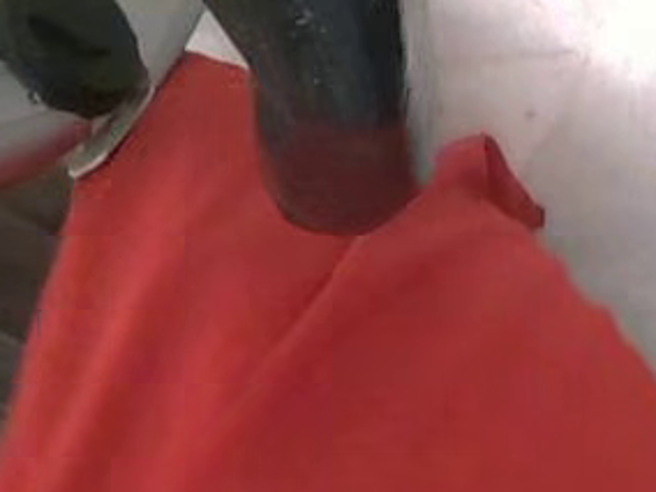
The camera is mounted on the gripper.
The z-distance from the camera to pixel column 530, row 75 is 705mm.
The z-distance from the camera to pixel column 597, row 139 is 705mm.
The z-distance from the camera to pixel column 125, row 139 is 409mm.
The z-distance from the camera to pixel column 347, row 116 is 75mm.
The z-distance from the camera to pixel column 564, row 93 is 700mm.
